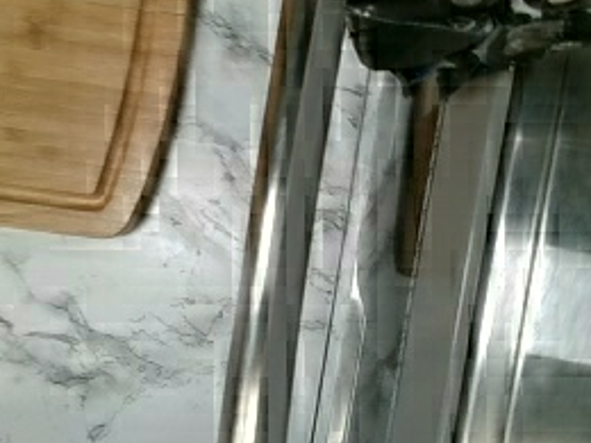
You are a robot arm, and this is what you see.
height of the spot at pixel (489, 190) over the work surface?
19.3 cm
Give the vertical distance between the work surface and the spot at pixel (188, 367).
0.0 cm
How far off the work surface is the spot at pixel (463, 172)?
18.5 cm
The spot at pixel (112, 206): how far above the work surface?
2.0 cm
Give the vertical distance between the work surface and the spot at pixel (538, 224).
19.3 cm
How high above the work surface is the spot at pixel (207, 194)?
0.0 cm
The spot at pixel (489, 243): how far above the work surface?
19.3 cm
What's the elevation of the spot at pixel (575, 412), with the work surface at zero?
19.4 cm
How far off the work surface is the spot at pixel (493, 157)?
19.3 cm
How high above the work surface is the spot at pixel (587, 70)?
19.3 cm
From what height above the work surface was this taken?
39.6 cm
